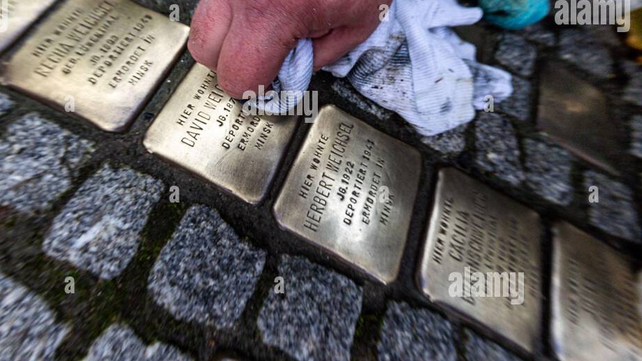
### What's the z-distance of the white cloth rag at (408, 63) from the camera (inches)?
Maybe 12.4 in.

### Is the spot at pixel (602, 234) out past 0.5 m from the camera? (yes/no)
No.

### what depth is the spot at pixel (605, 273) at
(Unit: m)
It's about 0.274 m away.

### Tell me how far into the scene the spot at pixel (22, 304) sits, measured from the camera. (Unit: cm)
Looks like 21.0 cm.

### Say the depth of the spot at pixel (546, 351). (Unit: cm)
I'd estimate 24.7 cm.

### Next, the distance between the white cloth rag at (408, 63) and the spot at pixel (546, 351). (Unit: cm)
approx 18.5 cm

